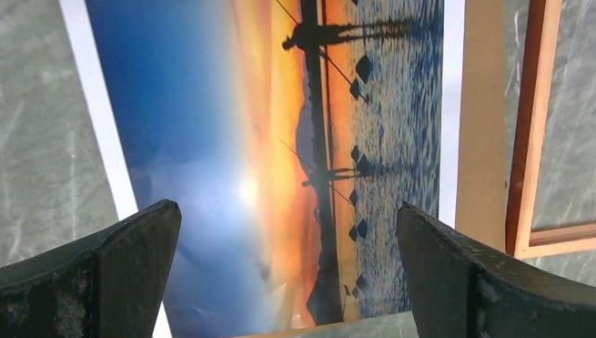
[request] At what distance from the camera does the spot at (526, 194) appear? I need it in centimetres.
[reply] 37.6 cm.
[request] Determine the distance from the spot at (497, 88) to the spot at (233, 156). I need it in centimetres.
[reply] 23.5 cm.
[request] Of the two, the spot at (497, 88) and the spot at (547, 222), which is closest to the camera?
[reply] The spot at (497, 88).
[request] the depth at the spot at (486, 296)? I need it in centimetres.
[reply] 7.7 cm.
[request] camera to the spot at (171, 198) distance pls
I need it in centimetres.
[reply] 33.5 cm.
